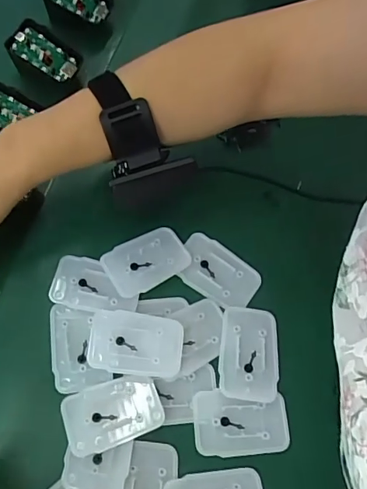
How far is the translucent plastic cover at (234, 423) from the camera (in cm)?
33.6
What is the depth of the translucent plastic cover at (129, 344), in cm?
35.1
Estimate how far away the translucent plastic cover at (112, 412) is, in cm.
33.6
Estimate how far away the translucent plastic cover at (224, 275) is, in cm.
38.2
